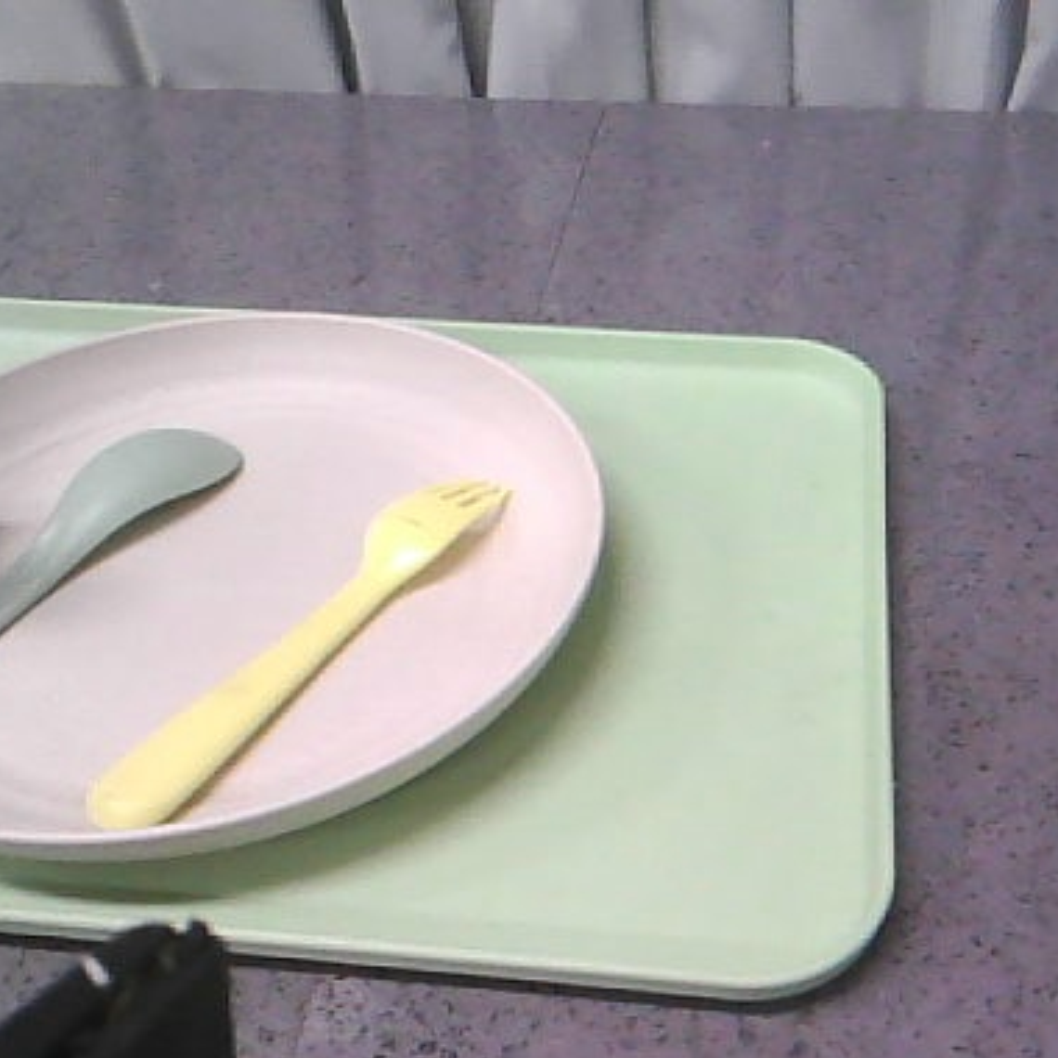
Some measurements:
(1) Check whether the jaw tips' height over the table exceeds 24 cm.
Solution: Nope.
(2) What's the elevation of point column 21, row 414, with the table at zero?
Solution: Approx. 2.2 cm.
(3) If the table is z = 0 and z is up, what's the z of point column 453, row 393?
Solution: Approx. 2.1 cm.
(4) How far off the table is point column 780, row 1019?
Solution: Approx. 0.0 cm.
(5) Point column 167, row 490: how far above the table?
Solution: Approx. 1.5 cm.
